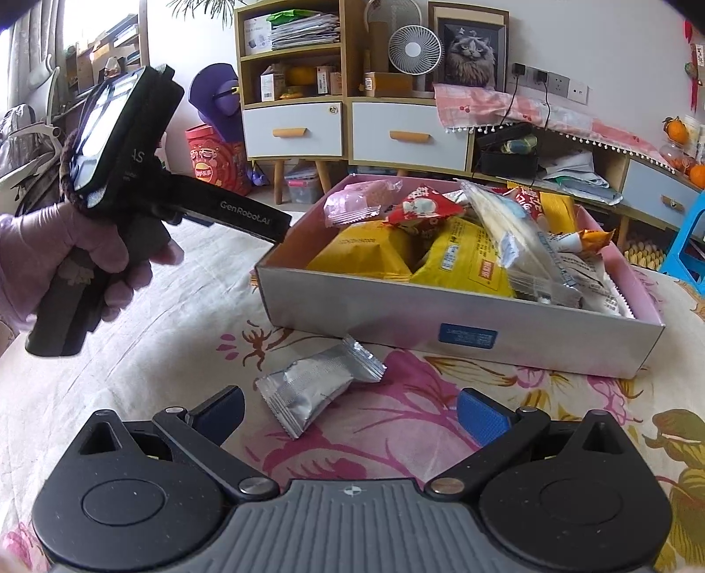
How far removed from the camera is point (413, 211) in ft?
0.661

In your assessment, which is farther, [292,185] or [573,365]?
[292,185]

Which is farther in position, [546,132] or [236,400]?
[546,132]

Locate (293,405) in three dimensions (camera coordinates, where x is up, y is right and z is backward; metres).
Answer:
(-0.047, -0.030, -0.156)

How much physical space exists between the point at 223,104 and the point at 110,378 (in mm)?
1195

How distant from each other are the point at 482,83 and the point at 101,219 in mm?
1238

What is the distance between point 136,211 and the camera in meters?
0.155

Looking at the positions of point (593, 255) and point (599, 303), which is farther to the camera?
point (593, 255)

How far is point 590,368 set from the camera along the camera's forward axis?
0.160m

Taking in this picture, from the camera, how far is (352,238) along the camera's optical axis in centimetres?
19.6

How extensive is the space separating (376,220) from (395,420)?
128mm

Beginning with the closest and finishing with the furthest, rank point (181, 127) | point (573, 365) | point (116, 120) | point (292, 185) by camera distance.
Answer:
point (116, 120) < point (573, 365) < point (292, 185) < point (181, 127)

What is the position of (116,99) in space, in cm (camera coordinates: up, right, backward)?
(11.3, -12.7, -11.1)

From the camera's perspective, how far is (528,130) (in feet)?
2.506

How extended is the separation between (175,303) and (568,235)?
0.974ft

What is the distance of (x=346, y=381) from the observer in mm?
161

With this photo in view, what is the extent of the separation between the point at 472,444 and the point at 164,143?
1.717 metres

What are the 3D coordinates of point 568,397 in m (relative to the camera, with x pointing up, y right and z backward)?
(-0.050, 0.124, -0.156)

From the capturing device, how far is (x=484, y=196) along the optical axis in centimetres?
19.6

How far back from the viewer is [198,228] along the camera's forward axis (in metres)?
0.338

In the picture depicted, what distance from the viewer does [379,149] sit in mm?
944

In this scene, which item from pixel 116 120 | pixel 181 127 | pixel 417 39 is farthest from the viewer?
pixel 181 127

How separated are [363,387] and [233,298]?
130 millimetres
